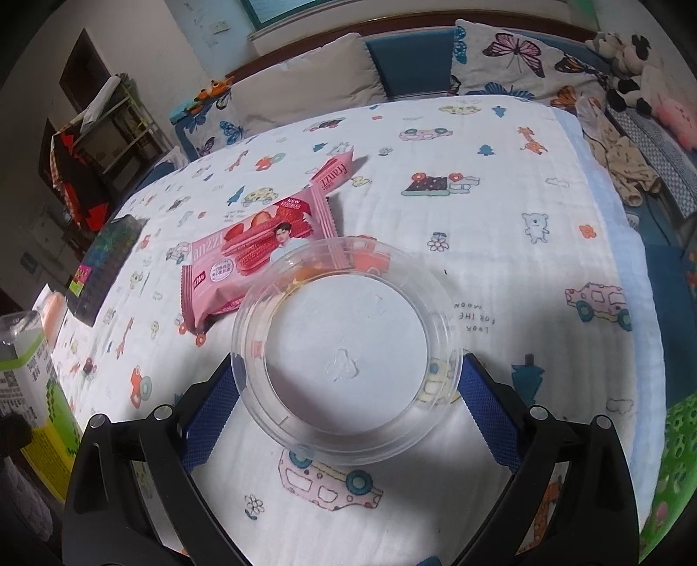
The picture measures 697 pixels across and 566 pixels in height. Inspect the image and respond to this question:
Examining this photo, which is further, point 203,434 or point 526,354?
point 526,354

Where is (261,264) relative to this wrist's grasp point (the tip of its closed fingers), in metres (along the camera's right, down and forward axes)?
(-0.056, -0.047, 0.031)

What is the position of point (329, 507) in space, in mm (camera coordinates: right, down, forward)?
(-10, 106, 92)

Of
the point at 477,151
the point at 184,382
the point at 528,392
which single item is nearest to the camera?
the point at 528,392

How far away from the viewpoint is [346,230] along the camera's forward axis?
0.610 ft

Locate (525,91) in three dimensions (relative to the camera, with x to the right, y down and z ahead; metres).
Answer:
(0.554, -0.601, 0.550)

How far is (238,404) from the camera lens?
0.14 m

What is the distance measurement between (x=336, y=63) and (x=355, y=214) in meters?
0.88

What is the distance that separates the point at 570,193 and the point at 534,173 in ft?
0.11

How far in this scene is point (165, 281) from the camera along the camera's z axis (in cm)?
23.6

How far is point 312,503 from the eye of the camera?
95 mm

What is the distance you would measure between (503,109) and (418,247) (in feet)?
0.78

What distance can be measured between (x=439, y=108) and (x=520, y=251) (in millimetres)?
229

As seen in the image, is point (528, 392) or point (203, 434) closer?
point (203, 434)

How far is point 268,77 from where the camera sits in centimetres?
78.0

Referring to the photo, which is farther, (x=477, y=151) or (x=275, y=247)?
(x=477, y=151)

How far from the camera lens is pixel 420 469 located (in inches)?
3.67

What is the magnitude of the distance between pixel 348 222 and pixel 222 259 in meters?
0.09

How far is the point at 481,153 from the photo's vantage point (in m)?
0.19

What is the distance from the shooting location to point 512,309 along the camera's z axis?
0.390 feet

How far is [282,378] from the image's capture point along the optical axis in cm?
11.0

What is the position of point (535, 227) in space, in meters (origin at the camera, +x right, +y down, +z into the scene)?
(0.117, -0.034, 0.138)

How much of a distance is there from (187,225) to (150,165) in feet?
5.97

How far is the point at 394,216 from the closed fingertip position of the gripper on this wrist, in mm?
100

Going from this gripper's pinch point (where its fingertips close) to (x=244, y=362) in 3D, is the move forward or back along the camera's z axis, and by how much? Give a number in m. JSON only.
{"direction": "back", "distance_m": 0.022}

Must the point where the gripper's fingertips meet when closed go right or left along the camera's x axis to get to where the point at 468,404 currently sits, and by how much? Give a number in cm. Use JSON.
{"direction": "right", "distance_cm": 4.8}

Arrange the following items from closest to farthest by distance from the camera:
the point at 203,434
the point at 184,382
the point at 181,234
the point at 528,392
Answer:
1. the point at 203,434
2. the point at 528,392
3. the point at 184,382
4. the point at 181,234
